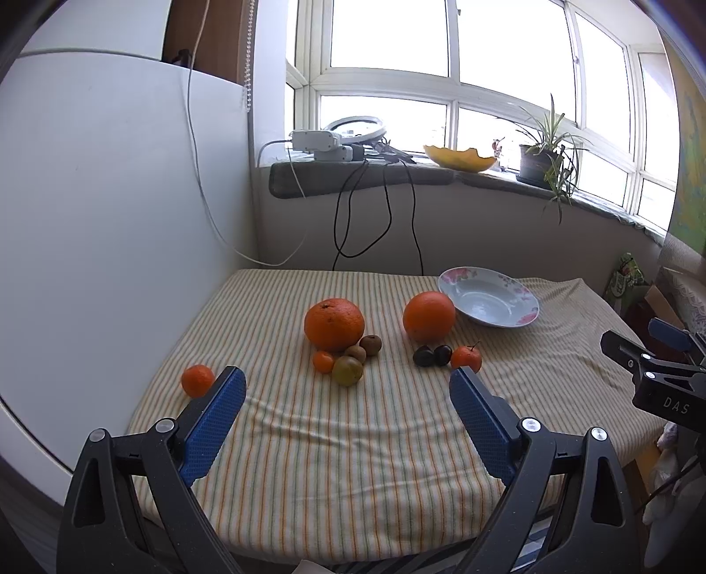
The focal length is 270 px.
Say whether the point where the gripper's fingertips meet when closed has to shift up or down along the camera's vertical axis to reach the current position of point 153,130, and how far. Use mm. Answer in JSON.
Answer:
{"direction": "up", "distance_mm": 236}

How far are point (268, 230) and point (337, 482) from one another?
1.861 ft

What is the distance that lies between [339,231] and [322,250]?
6.3 centimetres

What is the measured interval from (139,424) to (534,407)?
0.440 m

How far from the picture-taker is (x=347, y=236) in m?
0.617

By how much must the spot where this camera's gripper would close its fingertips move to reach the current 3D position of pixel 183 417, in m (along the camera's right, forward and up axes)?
(-0.053, -0.061, -0.006)

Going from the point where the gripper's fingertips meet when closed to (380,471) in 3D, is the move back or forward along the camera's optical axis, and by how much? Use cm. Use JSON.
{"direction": "forward", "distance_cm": 6.3}

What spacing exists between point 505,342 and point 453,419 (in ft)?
0.549

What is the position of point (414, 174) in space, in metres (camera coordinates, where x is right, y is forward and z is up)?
(0.146, 0.544, 0.264)

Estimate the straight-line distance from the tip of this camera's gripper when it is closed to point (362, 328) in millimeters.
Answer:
196

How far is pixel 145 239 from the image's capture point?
25.5 centimetres

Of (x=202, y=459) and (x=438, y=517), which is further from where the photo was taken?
(x=438, y=517)

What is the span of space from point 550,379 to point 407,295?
0.266 m

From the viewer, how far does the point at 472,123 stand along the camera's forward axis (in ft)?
3.578

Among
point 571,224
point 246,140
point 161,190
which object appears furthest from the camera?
point 571,224

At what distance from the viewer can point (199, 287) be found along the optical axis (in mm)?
389

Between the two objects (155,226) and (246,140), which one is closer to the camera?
(155,226)

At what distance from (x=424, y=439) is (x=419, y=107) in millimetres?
1394

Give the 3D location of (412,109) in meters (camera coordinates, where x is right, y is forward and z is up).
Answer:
(0.321, 1.091, 0.912)

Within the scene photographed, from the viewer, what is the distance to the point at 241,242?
547mm

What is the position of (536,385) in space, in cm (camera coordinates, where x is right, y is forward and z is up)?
(23.2, 26.2, -11.2)

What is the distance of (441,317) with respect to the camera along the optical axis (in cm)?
31.7

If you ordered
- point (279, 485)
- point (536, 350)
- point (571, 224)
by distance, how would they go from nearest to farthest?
point (279, 485) → point (536, 350) → point (571, 224)

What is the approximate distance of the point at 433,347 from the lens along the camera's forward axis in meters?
0.336

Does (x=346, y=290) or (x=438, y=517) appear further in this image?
(x=346, y=290)

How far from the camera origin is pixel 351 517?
15.8 cm

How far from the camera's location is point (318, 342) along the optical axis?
1.029 ft
